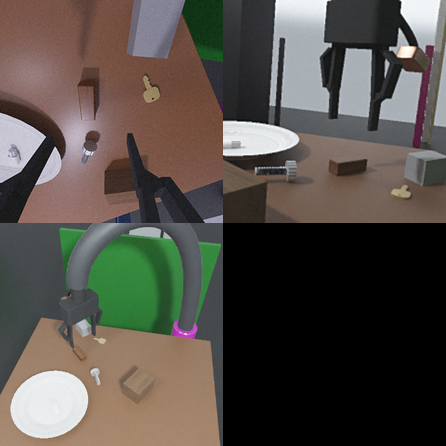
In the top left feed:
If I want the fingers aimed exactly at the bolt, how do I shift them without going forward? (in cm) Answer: left: 1.8 centimeters; down: 8.3 centimeters
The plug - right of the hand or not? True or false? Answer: false
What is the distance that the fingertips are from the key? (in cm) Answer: 12.0 centimeters
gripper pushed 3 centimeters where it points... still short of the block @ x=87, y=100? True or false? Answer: true
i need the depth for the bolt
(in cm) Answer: 21.2 centimeters
